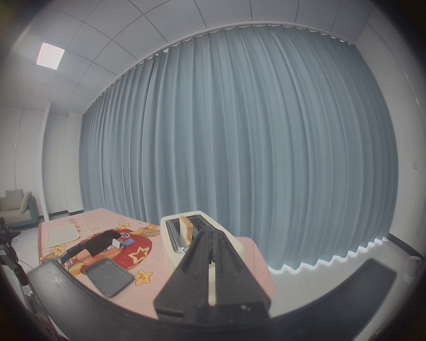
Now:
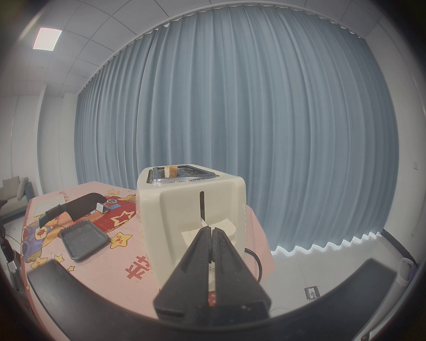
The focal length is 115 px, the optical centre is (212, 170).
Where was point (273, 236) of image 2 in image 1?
[278, 255]
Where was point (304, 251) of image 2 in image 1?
[310, 267]
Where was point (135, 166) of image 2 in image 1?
[141, 192]
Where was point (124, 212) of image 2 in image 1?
[139, 249]
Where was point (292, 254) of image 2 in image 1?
[298, 271]
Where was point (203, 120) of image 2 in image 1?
[205, 149]
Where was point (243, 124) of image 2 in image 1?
[243, 152]
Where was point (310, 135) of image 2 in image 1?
[308, 158]
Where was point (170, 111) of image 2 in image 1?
[173, 140]
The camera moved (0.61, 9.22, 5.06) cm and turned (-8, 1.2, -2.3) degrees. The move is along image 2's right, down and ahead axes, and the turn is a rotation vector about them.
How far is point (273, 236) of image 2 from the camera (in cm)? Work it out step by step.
Match in image 1: (278, 255)
Lens distortion: too large to triangulate
Depth by eye ≈ 89.5 cm
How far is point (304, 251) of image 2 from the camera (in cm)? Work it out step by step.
Match in image 1: (310, 267)
Lens distortion: too large to triangulate
Depth by eye ≈ 81.0 cm
